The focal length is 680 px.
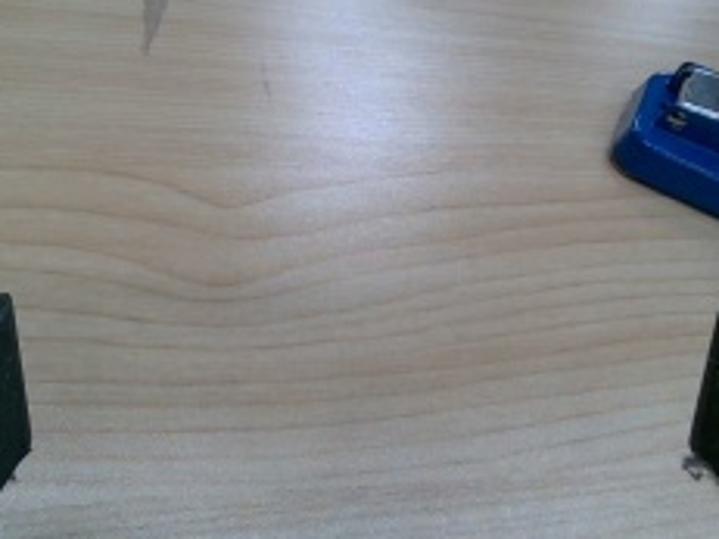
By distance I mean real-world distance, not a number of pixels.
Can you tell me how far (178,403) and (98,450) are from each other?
0.67 inches

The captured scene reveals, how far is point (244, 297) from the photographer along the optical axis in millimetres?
143

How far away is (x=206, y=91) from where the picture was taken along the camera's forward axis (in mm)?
190

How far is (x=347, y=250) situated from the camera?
159 millimetres

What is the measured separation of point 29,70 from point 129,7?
4.5 centimetres

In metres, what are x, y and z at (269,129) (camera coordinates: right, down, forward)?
(-0.025, -0.038, 0.184)

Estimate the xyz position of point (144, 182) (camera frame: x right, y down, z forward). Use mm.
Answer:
(-52, -21, 161)

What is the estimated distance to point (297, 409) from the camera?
0.420ft

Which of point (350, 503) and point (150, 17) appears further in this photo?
point (150, 17)

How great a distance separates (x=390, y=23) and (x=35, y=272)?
15.0 centimetres

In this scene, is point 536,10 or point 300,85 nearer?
point 300,85

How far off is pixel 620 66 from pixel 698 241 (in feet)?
0.274

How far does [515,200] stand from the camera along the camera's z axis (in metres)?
0.184

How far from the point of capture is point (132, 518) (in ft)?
0.352

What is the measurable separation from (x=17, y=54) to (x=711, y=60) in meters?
0.234

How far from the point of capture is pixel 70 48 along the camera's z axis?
192mm

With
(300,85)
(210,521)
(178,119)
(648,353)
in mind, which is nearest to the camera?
(210,521)

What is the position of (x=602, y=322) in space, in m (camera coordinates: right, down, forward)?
(0.055, 0.012, 0.160)

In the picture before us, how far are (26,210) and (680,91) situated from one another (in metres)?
0.179

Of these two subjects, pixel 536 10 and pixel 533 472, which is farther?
pixel 536 10

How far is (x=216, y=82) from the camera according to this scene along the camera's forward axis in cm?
19.4

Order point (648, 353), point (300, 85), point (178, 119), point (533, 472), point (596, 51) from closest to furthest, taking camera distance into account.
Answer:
point (533, 472) → point (648, 353) → point (178, 119) → point (300, 85) → point (596, 51)

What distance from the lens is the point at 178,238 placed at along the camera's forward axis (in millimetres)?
151
